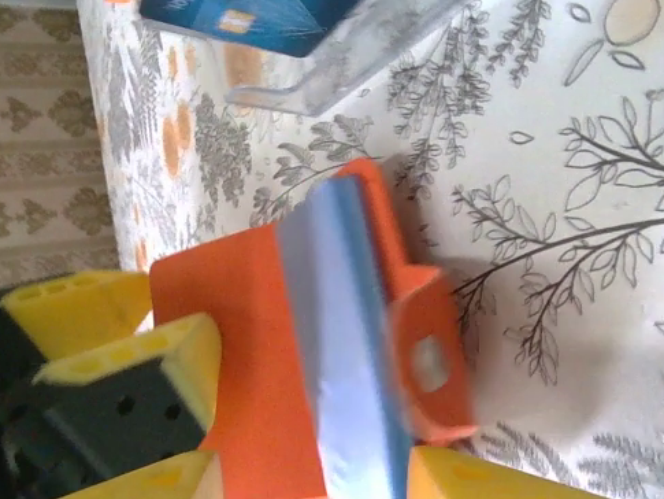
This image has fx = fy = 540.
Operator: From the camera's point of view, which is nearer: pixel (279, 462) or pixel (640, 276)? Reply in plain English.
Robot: Pretty sure it's pixel (640, 276).
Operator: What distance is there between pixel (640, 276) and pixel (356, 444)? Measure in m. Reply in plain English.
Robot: Approximately 0.078 m.
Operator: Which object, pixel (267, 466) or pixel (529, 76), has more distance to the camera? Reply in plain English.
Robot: Pixel (267, 466) is the more distant one.
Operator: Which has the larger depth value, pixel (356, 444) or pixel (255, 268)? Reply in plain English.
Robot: Pixel (255, 268) sits farther back.
